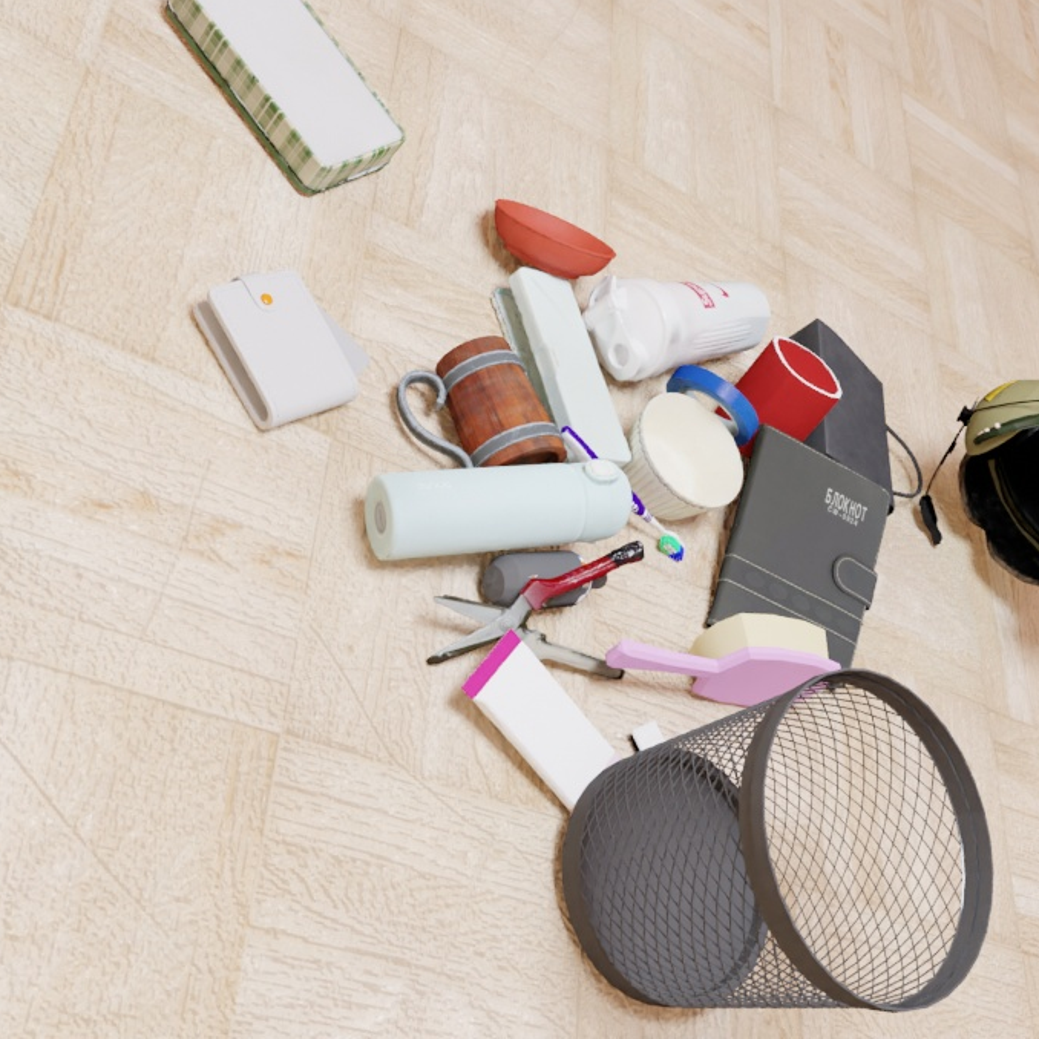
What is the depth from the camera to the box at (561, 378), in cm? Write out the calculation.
Opposite edges: (532, 268), (602, 459)
True size across the line of sight ≈ 18.1 cm
Size in pixels = √((602 - 532)² + (459 - 268)²) = 203 px
Focal length ≈ 1410 px
Distance from the camera = focal length × true size / size in pixels = 1410 × 18.1 / 203 = 125.7 cm
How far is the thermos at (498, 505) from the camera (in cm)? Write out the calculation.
Opposite edges: (364, 520), (631, 495)
True size across the line of sight ≈ 20.8 cm
Size in pixels = √((631 - 364)² + (520 - 495)²) = 268 px
Distance from the camera = focal length × true size / size in pixels = 1410 × 20.8 / 268 = 109.4 cm
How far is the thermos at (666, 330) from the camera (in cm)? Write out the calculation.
Opposite edges: (582, 317), (768, 326)
True size across the line of sight ≈ 18.0 cm
Size in pixels = √((768 - 582)² + (326 - 317)²) = 186 px
Distance from the camera = focal length × true size / size in pixels = 1410 × 18.0 / 186 = 136.5 cm
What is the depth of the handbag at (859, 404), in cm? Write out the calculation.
Opposite edges: (811, 321), (901, 494)
True size across the line of sight ≈ 20.5 cm
Size in pixels = √((901 - 811)² + (494 - 321)²) = 195 px
Distance from the camera = focal length × true size / size in pixels = 1410 × 20.5 / 195 = 148.2 cm
